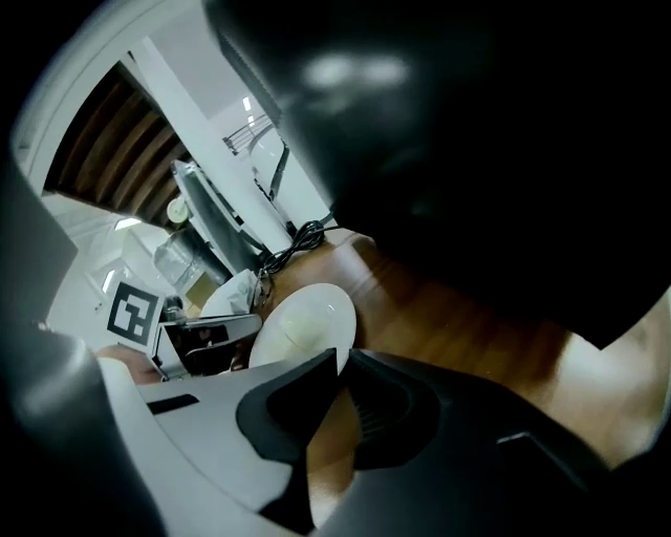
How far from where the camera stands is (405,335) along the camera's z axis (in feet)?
0.546

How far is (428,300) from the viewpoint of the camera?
0.588 ft

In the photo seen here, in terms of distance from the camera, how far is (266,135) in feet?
3.499

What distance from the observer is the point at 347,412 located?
0.136m

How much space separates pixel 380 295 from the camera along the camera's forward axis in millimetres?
222

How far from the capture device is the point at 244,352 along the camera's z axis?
260mm

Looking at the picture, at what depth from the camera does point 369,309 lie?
0.215m

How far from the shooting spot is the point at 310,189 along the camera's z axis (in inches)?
53.83
